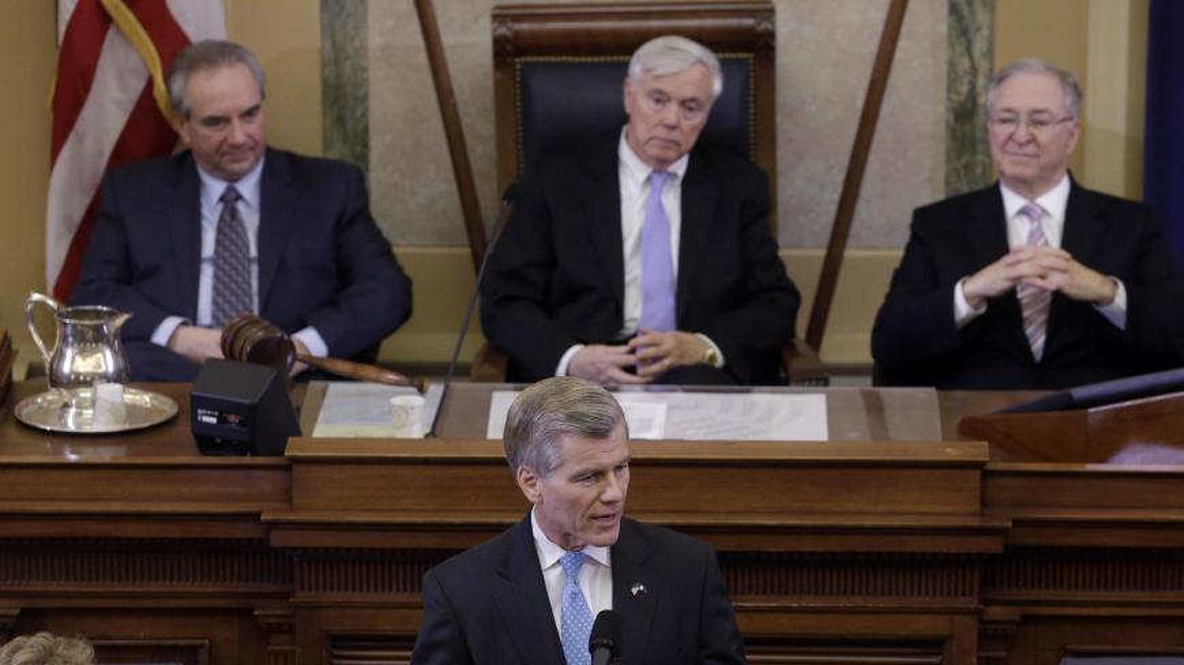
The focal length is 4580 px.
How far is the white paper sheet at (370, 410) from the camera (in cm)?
910.2
